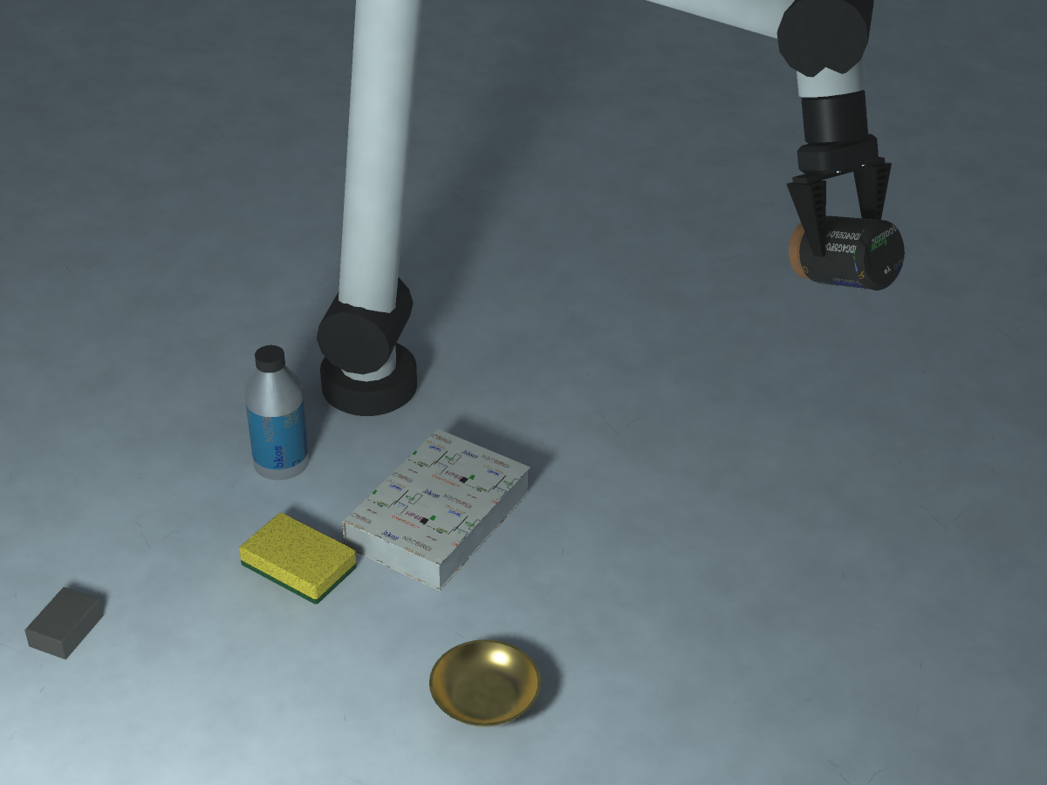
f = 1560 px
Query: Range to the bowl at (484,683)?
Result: Approx. 1.44 metres.
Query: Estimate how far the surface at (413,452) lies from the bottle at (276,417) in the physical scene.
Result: Approx. 0.17 metres.
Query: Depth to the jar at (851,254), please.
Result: Approx. 1.48 metres.
